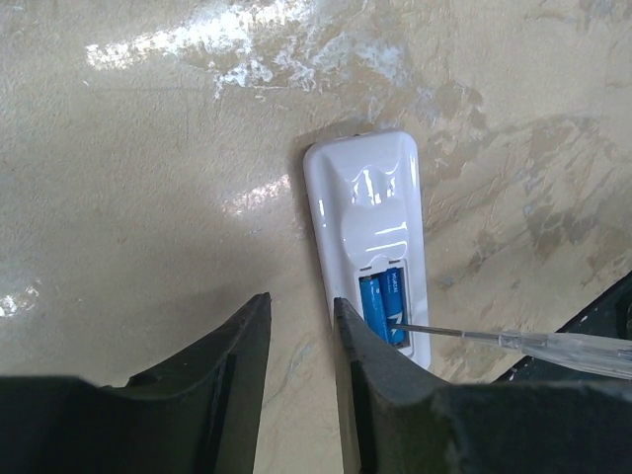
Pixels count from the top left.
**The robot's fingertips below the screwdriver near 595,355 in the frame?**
no

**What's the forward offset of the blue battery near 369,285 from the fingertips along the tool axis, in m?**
0.022 m

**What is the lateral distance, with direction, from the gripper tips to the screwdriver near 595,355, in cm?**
10.5 cm right

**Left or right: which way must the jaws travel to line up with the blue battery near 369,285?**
right

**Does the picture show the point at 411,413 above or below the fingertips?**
below

